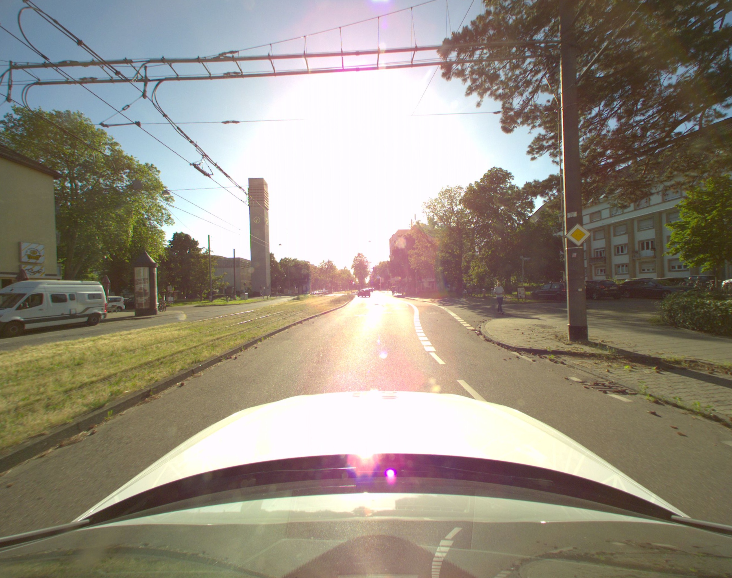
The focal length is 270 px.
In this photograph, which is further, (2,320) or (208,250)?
(208,250)

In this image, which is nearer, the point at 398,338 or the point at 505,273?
the point at 398,338

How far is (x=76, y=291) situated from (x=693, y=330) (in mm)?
27803

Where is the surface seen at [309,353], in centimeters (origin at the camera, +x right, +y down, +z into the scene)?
(-144, 155, 647)

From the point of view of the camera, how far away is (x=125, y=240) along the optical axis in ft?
110

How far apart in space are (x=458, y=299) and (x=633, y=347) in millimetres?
23467

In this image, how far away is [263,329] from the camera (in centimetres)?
1025

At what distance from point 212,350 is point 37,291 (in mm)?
16058

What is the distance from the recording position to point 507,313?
14398mm

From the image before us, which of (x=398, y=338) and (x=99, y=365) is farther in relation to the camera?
(x=398, y=338)

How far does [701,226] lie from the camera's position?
2251cm

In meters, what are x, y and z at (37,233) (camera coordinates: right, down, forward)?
(-27.98, -4.47, 22.98)

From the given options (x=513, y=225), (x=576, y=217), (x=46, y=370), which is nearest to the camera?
(x=46, y=370)

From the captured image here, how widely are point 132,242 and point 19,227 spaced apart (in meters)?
13.5

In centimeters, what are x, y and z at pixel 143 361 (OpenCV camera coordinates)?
(-455, 147, 547)

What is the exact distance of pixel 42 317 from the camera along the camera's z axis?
577 inches

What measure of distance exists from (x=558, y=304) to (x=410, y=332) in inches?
552

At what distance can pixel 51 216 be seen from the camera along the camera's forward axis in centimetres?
2400

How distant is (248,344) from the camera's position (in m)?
7.54

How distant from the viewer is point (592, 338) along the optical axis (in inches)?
275

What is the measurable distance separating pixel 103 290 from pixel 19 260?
426 inches

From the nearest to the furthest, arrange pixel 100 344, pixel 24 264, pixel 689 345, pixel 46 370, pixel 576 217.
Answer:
pixel 46 370 → pixel 689 345 → pixel 100 344 → pixel 24 264 → pixel 576 217

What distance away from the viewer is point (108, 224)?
30.1m
